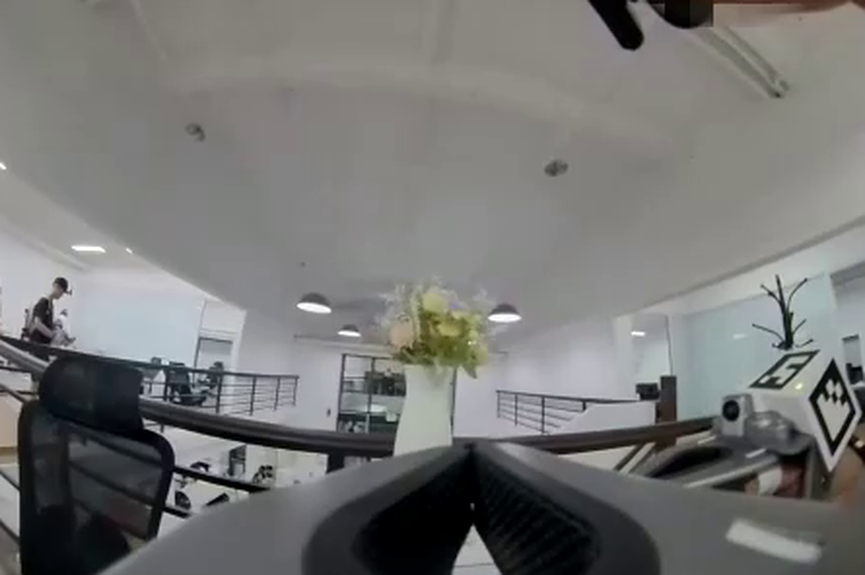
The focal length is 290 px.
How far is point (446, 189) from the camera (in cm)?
329.4
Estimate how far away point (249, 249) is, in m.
3.981
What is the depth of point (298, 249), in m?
4.373
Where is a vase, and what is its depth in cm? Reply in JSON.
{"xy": [424, 403], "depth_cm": 41.7}
